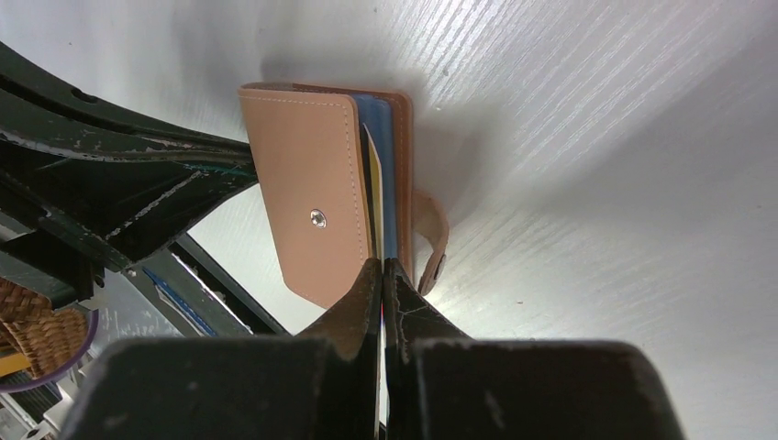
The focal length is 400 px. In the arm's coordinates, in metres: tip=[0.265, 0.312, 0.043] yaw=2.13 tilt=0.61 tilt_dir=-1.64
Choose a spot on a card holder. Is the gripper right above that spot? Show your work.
Card holder: pixel (301, 119)
Where the gripper would land: (410, 237)
Error right in the picture ≈ -0.038 m
Error up in the picture ≈ 0.049 m
Picture right, in the arm's axes = (cos(yaw), sin(yaw)) = (cos(2.13), sin(2.13)) = (-0.531, 0.848)
Picture up, in the arm's axes = (-sin(yaw), cos(yaw)) = (-0.848, -0.531)
Move = error right × picture right + error up × picture up = -0.038 × (-0.531, 0.848) + 0.049 × (-0.848, -0.531) = (-0.021, -0.058) m
Goal = tip + move = (0.265, 0.312) + (-0.021, -0.058) = (0.244, 0.254) m
Distance to move = √((-0.021)² + (-0.058)²) = 0.062 m
Lined up (within 0.02 m)? 0.062 ≥ 0.02, so no
